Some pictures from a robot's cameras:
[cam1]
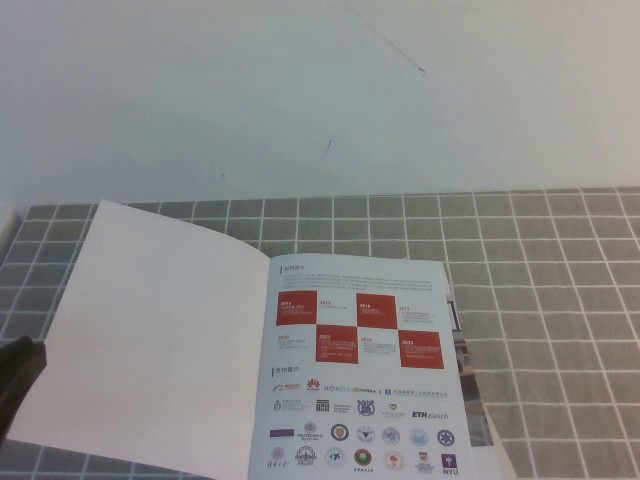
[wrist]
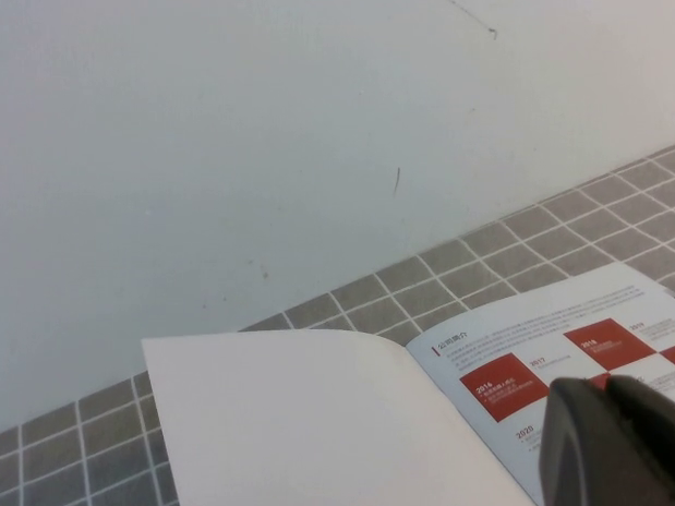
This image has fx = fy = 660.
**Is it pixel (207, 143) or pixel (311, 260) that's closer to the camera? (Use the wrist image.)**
pixel (207, 143)

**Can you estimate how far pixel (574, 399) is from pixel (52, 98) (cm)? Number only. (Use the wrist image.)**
41.0

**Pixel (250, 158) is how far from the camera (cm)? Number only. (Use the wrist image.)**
50.8

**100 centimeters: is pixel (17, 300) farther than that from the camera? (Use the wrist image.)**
No

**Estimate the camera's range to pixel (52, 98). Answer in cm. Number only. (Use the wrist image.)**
42.6

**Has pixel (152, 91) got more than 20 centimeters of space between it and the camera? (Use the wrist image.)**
Yes

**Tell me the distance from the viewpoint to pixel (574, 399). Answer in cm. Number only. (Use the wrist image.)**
10.0

